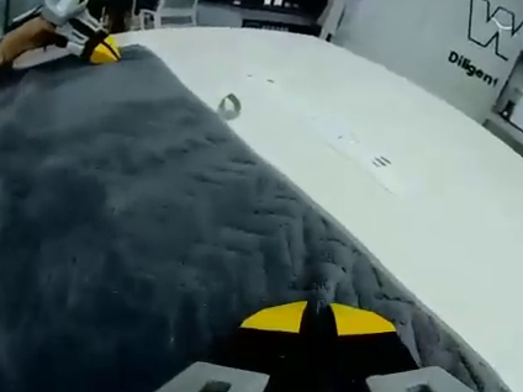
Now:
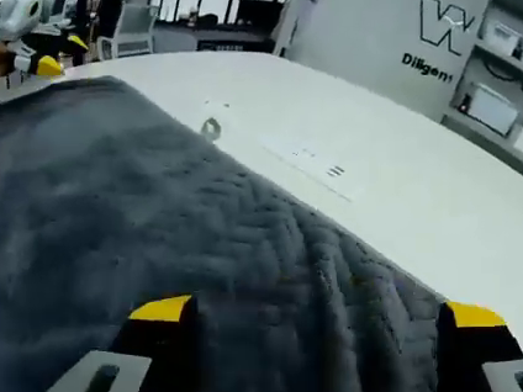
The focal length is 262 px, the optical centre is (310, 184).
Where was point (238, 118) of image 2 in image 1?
[280, 96]
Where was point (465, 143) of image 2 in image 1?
[508, 150]
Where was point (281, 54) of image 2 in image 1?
[327, 39]
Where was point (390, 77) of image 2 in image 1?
[436, 73]
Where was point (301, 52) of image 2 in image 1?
[347, 39]
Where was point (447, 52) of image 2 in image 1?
[493, 55]
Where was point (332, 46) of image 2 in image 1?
[379, 36]
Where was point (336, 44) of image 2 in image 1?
[382, 35]
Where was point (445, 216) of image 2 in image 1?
[487, 224]
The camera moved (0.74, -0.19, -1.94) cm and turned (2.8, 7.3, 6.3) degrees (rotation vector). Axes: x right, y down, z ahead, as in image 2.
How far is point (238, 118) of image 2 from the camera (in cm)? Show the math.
Match in image 1: (280, 96)
Lens distortion: small
With the camera's turn undone = (280, 96) rotated by (-2.8, -7.3, -6.3) degrees = (237, 114)
Disparity in y = 114 - 118 = -4 px, too small to triangulate
Depth: about 35.0 cm
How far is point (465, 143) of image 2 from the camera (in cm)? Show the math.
Match in image 1: (508, 150)
Lens distortion: too large to triangulate
Depth: about 64.0 cm
